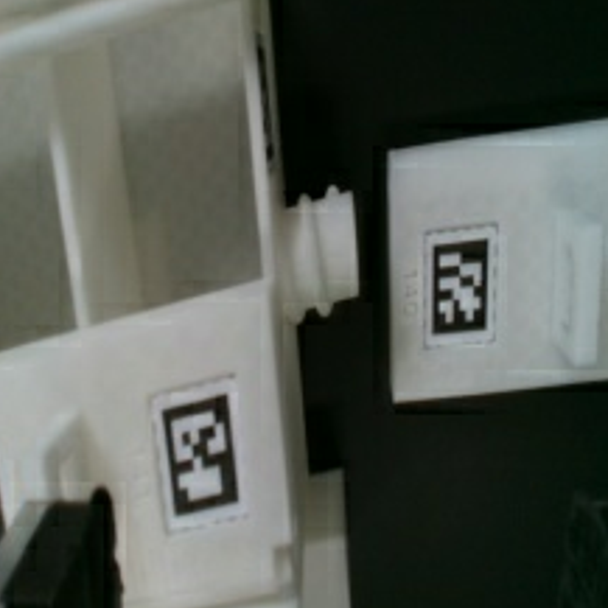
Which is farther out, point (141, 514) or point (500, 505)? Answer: point (500, 505)
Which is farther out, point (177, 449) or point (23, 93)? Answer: point (23, 93)
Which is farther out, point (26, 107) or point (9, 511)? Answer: point (26, 107)
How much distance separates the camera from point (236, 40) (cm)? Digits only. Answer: 16.7
